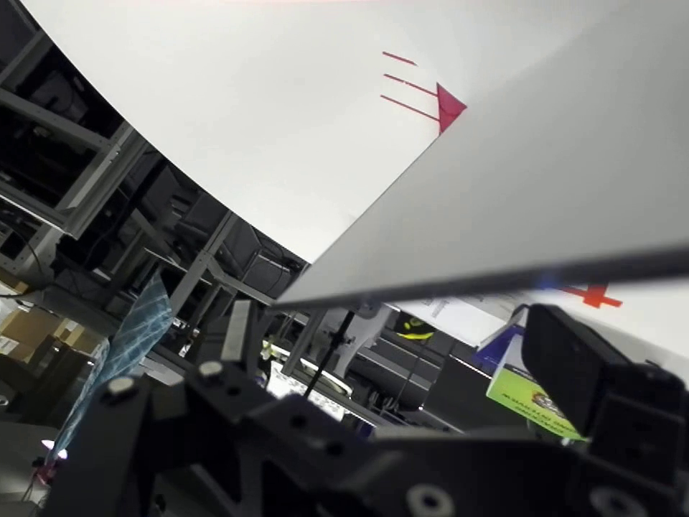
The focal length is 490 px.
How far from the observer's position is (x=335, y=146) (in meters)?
0.586

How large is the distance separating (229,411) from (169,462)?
0.084ft

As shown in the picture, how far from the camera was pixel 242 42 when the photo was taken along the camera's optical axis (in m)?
0.493

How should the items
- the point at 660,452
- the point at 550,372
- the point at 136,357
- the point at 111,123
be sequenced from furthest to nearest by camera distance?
the point at 111,123 → the point at 136,357 → the point at 550,372 → the point at 660,452

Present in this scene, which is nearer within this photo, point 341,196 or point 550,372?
point 550,372

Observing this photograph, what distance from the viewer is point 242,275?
397.2 centimetres

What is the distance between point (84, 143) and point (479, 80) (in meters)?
2.252

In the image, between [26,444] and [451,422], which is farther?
[26,444]

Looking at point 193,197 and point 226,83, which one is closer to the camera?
point 226,83

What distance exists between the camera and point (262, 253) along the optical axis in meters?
4.129

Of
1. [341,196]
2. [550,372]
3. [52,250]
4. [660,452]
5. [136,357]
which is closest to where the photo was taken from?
[660,452]

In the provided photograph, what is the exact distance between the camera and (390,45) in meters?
0.408

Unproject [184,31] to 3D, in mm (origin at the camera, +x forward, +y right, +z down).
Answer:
(521, -175, -249)

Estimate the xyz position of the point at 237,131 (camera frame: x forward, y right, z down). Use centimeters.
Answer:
(67.1, -14.9, -17.8)

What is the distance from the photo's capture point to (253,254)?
4029 millimetres

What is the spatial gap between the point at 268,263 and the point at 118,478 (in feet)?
13.755

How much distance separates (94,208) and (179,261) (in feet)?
8.761

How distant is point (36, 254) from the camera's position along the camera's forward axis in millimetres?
1981

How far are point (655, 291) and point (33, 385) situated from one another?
5.117 m

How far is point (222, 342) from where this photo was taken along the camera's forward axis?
0.422 feet

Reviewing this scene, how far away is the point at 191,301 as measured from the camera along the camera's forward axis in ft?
12.792

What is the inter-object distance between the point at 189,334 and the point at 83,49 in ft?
11.505

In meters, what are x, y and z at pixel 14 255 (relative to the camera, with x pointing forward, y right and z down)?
(2.205, -1.581, -0.016)
